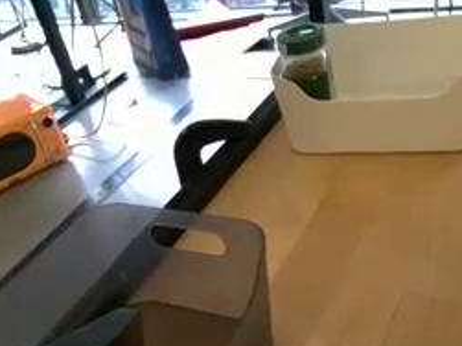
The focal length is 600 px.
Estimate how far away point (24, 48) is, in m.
3.56
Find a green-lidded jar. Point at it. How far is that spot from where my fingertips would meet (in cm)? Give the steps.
Where the fingertips would meet: at (322, 338), depth ≈ 11.0 cm
Green-lidded jar: at (304, 65), depth ≈ 52.8 cm
Ahead = object depth - fingertip depth = 52.8 - 11.0 = 41.8 cm
Right of the fingertips ≈ 2.3 cm
Down from the fingertips ≈ -16.9 cm
Total distance = sqrt(ahead^2 + right^2 + down^2) = sqrt(41.8^2 + 2.3^2 + (-16.9)^2) = 45.1 cm
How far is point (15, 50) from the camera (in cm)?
360.2
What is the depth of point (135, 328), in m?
0.10
